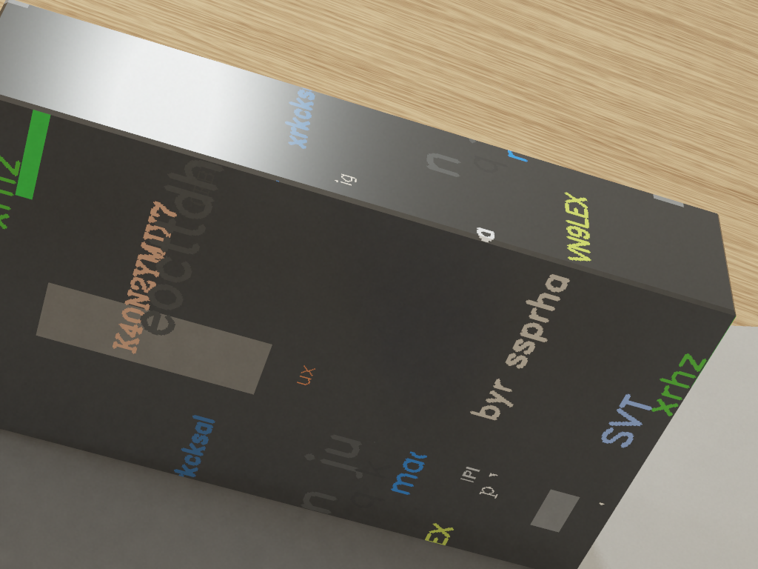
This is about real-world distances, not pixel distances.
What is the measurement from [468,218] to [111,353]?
9.2cm

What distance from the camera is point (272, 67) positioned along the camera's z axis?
6.334 feet

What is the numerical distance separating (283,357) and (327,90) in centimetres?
158.7

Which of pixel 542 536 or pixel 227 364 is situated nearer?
pixel 227 364

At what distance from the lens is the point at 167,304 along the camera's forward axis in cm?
35.9

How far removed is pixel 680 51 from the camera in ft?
7.542

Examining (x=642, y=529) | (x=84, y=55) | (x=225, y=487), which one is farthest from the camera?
(x=642, y=529)

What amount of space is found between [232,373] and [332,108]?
0.067m

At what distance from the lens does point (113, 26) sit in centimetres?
189.0

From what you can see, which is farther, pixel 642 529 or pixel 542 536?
pixel 642 529

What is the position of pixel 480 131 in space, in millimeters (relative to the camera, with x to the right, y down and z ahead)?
(128, -193, 1971)

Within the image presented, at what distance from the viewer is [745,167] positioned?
2109mm

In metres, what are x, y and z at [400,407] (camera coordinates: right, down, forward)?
(0.005, 0.029, 0.375)

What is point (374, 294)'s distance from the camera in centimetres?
35.3

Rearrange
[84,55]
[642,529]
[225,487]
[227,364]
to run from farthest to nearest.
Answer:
[642,529], [225,487], [227,364], [84,55]

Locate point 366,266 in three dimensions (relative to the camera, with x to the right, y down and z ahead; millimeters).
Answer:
(-3, -4, 348)

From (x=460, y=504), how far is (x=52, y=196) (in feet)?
0.429

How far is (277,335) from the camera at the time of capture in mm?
363

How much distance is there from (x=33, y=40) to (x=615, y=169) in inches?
67.18

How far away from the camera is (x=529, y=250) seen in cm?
34.3

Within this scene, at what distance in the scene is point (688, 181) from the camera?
6.686ft

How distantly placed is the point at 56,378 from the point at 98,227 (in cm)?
4.9
